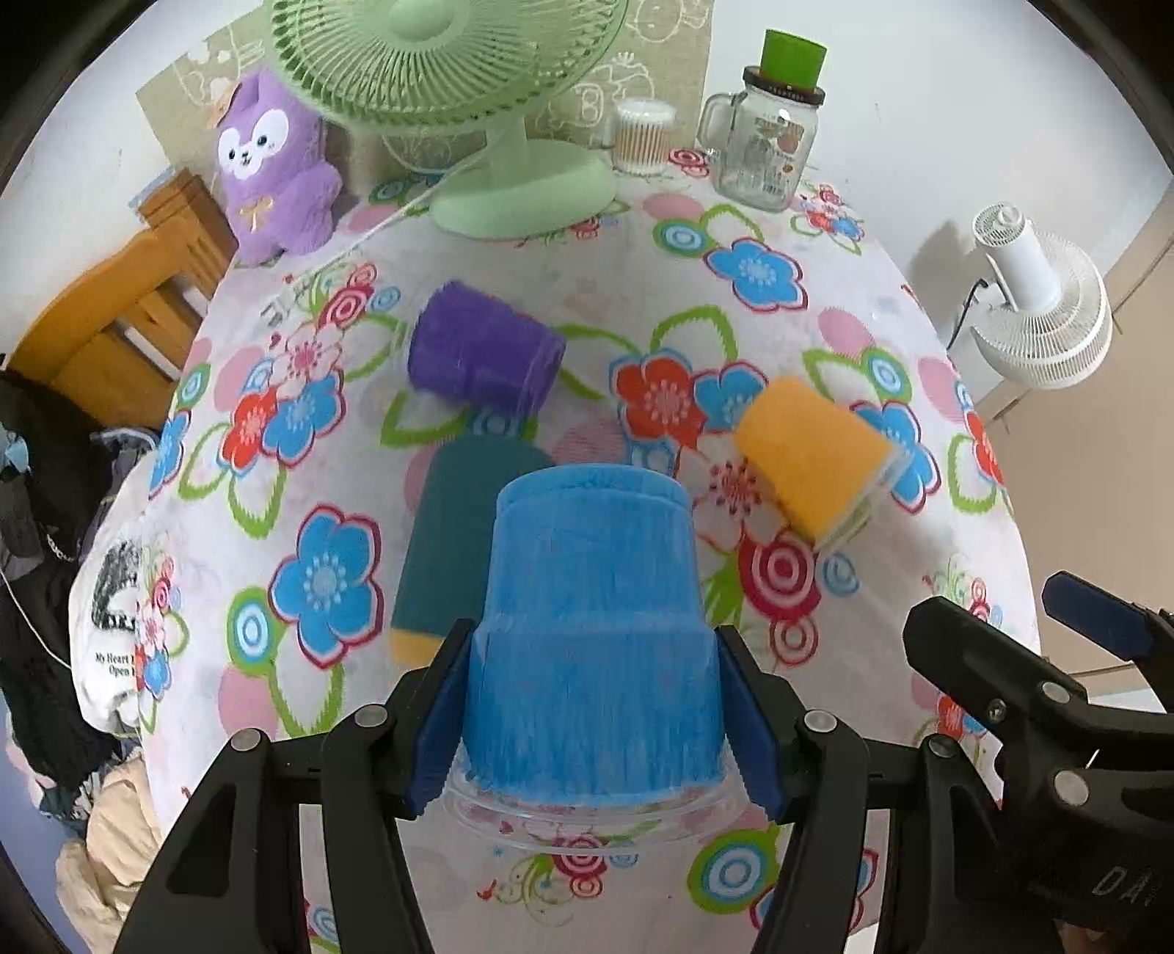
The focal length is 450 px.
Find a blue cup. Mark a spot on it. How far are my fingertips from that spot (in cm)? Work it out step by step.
Where the fingertips would meet: at (590, 629), depth: about 13.1 cm
Blue cup: at (593, 704), depth: about 8.0 cm
Ahead = object depth - fingertip depth = 8.0 - 13.1 = -5.1 cm
Right of the fingertips: about 0.1 cm
Down from the fingertips: about 0.2 cm
Total distance = sqrt(ahead^2 + right^2 + down^2) = sqrt((-5.1)^2 + 0.1^2 + 0.2^2) = 5.1 cm
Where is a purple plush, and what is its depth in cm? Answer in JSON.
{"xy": [283, 190], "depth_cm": 26.1}
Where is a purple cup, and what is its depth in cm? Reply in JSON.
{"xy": [478, 352], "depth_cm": 21.4}
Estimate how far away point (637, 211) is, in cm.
33.2
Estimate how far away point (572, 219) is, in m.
0.323
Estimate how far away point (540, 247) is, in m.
0.315
